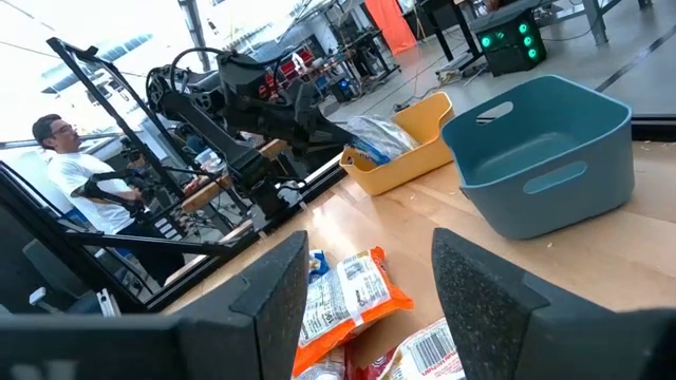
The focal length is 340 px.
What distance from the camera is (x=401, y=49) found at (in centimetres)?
485.1

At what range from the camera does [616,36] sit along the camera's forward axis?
2.71 meters

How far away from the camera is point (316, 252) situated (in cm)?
49.6

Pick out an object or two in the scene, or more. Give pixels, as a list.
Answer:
- person (63, 158)

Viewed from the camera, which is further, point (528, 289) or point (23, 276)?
point (23, 276)

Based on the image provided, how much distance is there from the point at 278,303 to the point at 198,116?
0.72 metres

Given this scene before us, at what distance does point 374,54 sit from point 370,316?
200.84 inches

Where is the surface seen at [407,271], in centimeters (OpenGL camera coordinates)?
(7.9, -9.3, -38.6)

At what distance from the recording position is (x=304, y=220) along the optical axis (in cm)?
69.9

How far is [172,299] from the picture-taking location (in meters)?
0.73

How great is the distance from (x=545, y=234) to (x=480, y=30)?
11.856 ft

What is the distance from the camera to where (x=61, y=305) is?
9.032 feet

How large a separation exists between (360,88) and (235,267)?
4672 millimetres

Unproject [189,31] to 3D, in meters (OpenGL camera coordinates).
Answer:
(-1.820, 1.950, -4.203)

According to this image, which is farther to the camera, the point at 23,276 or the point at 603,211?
the point at 23,276

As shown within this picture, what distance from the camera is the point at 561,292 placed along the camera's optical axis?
62mm

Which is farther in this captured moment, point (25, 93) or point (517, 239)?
point (25, 93)

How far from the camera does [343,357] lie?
299mm
